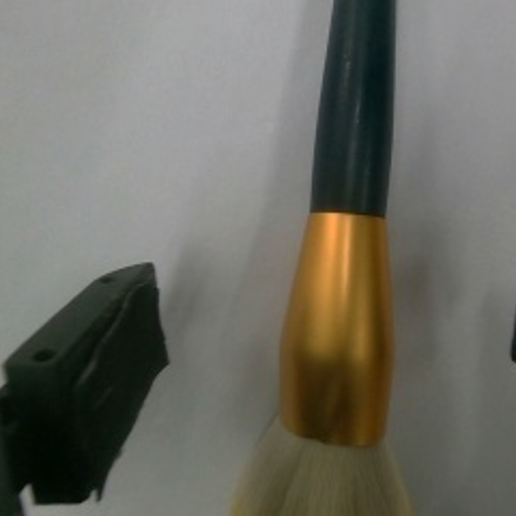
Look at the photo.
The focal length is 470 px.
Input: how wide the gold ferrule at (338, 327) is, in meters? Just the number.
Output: 0.022
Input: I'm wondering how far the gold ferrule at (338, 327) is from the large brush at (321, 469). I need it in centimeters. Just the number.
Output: 2.7
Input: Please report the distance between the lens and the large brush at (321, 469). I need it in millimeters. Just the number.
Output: 90
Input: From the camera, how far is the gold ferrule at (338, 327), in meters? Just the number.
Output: 0.094
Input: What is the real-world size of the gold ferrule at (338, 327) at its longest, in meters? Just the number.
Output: 0.046
